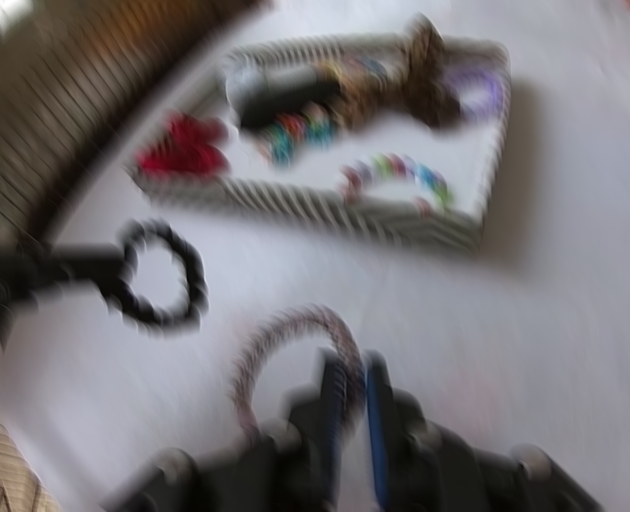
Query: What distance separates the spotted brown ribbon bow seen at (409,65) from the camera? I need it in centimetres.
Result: 29.1
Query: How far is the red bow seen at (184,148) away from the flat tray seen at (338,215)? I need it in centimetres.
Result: 19.9
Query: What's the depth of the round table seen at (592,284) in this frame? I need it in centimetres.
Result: 16.3
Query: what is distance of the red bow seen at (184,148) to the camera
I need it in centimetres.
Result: 32.9
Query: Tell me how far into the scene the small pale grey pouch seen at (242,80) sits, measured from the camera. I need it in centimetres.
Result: 35.0
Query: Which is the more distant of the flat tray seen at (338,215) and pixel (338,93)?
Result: pixel (338,93)
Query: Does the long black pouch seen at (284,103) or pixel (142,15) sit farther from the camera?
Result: pixel (142,15)
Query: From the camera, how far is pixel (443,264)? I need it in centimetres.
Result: 20.4
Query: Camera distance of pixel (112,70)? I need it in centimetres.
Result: 50.3
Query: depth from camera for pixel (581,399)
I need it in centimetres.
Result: 13.4
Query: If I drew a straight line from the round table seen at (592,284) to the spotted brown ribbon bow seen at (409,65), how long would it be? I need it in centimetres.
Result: 24.8
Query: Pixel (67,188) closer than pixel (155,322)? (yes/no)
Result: no
